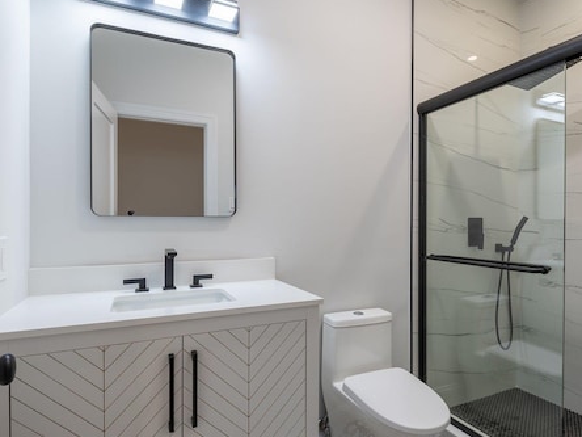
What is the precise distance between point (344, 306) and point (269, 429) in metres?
0.83

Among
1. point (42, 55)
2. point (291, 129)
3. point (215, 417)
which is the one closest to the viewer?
point (215, 417)

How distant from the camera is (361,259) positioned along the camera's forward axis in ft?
6.87

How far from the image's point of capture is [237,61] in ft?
6.04

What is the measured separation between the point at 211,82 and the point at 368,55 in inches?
36.6

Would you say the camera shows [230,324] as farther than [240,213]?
No

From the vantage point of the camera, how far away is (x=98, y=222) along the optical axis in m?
1.61

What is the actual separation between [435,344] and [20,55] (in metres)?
2.37

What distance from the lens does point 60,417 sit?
109cm

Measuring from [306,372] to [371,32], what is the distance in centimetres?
184

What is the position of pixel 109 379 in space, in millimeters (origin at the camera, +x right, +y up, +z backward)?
(-536, -482, -1142)

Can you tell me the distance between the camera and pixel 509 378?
1.93 meters

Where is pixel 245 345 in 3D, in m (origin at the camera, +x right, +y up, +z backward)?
(-0.15, -0.44, -1.31)

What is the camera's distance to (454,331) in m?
2.14

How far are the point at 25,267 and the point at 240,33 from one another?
135 centimetres

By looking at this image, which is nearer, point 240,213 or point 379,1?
point 240,213

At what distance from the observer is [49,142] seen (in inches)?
61.3

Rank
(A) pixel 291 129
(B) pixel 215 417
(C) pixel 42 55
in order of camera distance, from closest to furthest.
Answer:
(B) pixel 215 417
(C) pixel 42 55
(A) pixel 291 129

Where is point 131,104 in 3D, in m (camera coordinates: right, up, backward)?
(-0.67, 0.48, -1.67)

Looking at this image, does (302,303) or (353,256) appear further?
(353,256)

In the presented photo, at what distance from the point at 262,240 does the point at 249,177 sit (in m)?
0.31

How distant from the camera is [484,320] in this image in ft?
6.70

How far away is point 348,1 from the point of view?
6.92 feet
